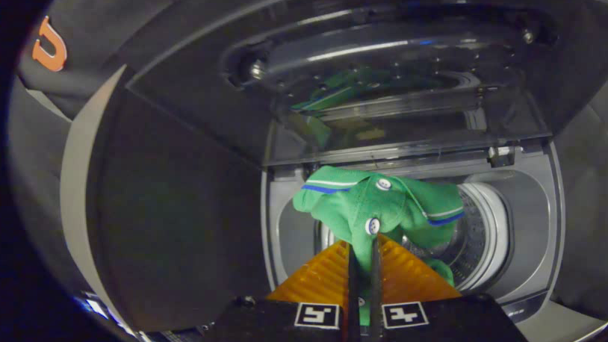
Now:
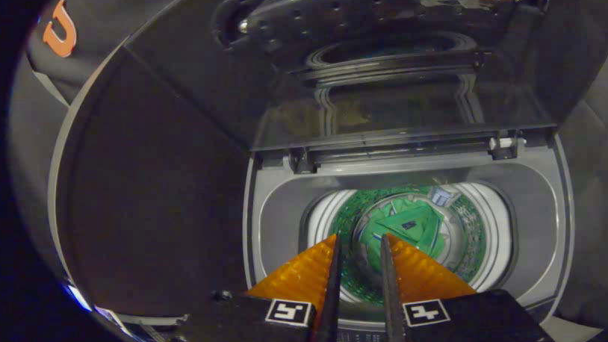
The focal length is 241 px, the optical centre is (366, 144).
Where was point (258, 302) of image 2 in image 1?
on the gripper
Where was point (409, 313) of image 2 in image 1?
on the gripper
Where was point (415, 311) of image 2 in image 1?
on the gripper
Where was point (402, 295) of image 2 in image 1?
on the gripper
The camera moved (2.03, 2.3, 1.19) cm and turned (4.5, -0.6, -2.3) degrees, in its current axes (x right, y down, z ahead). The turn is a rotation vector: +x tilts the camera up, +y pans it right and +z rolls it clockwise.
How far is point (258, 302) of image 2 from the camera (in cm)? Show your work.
Same point in image 1: it moves with the camera, so can't triangulate
Depth by eye ≈ 6.7 cm
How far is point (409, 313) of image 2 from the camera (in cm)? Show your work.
Same point in image 1: it moves with the camera, so can't triangulate
Depth by eye ≈ 6.5 cm
